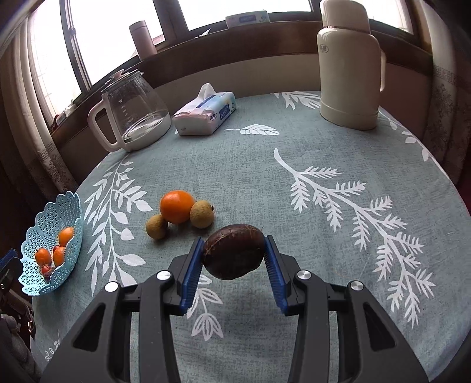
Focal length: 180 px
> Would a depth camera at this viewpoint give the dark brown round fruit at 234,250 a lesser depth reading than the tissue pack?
yes
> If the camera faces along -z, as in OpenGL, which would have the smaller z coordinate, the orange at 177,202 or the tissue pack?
the tissue pack
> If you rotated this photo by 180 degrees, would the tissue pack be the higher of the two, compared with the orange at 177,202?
no
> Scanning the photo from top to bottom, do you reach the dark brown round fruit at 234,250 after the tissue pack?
yes
